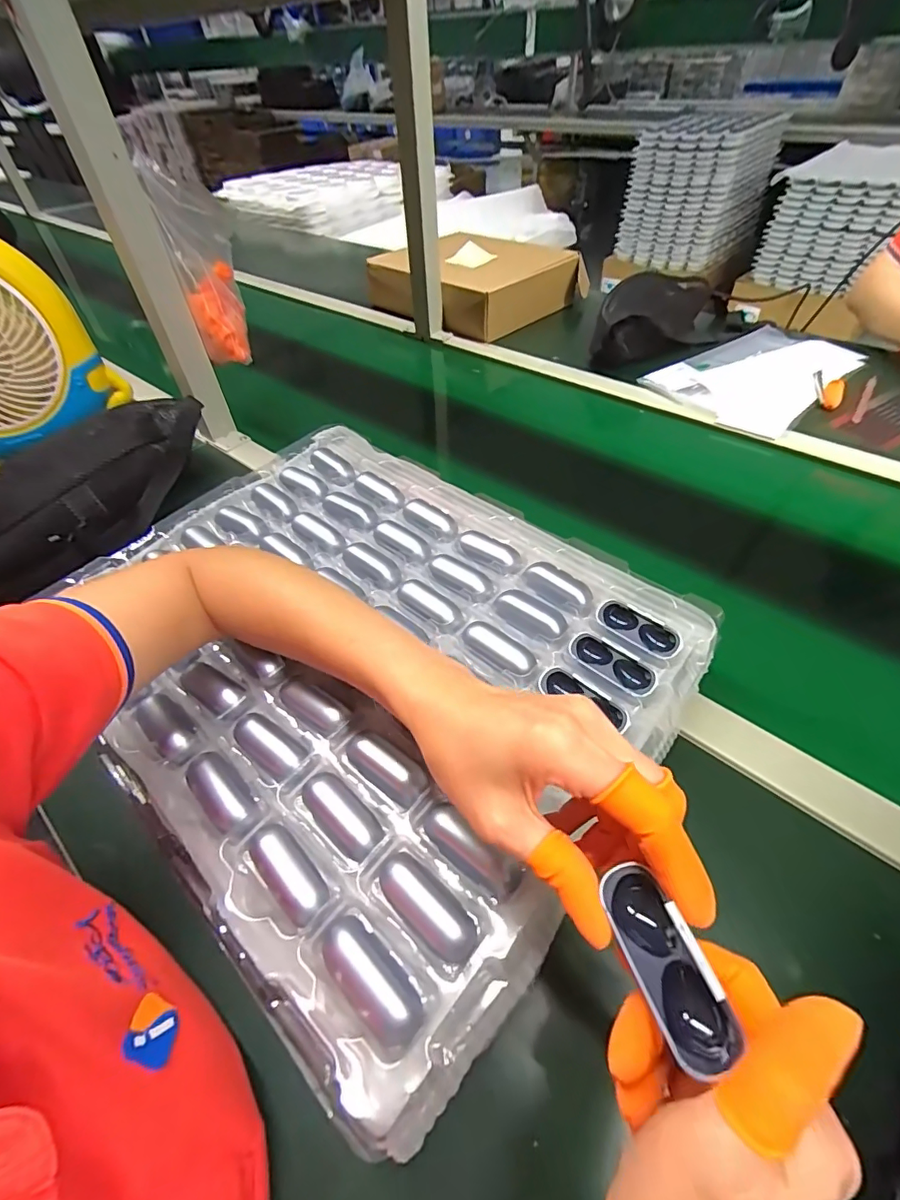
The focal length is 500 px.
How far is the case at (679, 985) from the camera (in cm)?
16.9
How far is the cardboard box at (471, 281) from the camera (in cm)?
96.2
